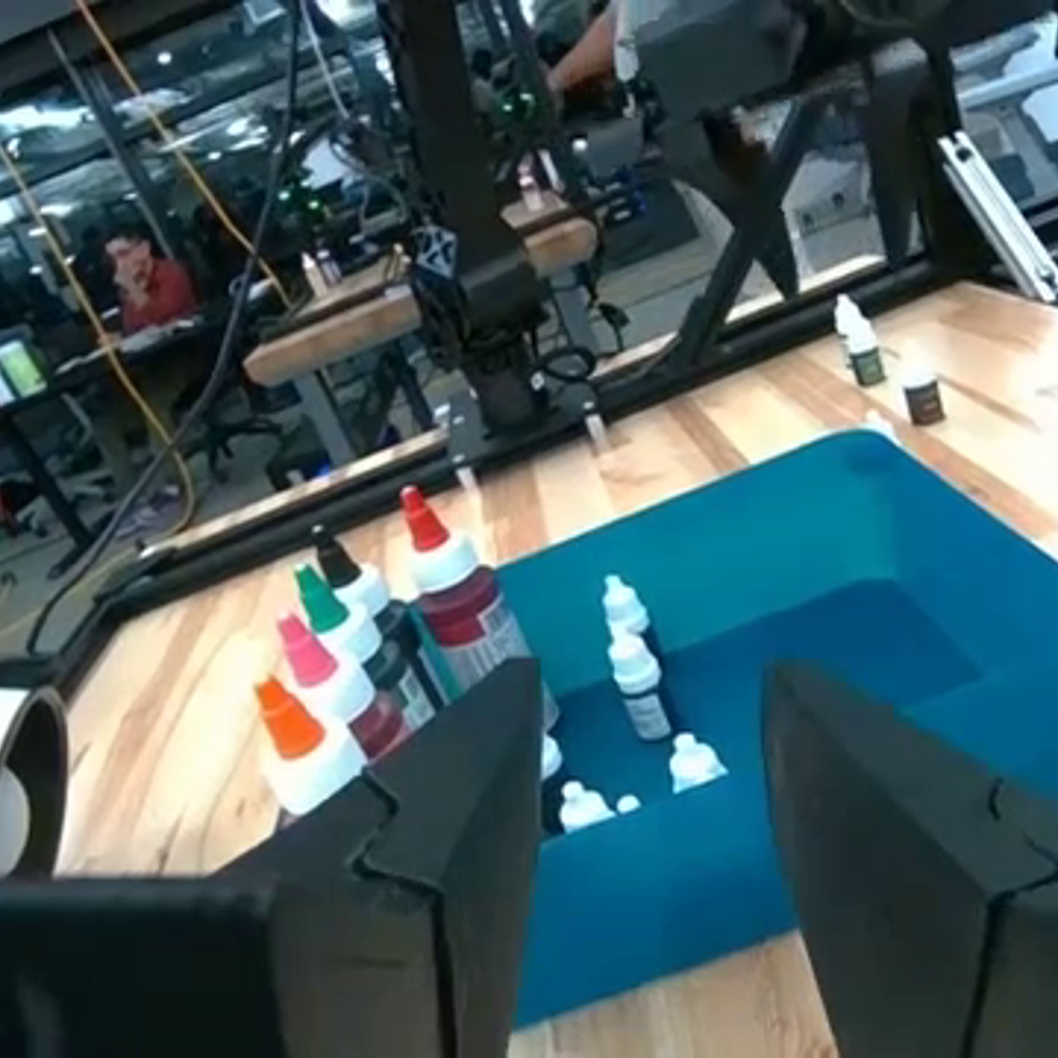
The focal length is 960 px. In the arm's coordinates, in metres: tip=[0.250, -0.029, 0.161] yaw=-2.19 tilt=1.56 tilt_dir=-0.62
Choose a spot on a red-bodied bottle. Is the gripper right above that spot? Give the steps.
Red-bodied bottle: at (468, 618)
Where the gripper would land: below the picture
Offset right in the picture: about -0.087 m
Offset up in the picture: about 0.255 m
Picture right, in the arm's axes = (cos(yaw), sin(yaw)) = (cos(-2.19), sin(-2.19)) = (-0.580, -0.814)
Picture up, in the arm's axes = (-sin(yaw), cos(yaw)) = (0.814, -0.580)
Move = offset right * picture right + offset up * picture up = -0.087 * (-0.580, -0.814) + 0.255 * (0.814, -0.580) = (0.258, -0.077) m
Target = tip + move = (0.250, -0.029) + (0.258, -0.077) = (0.508, -0.106) m
Distance to move = sqrt(0.258^2 + (-0.077)^2) = 0.269 m
Lined up (within 0.02 m)? 0.269 >= 0.02, so no
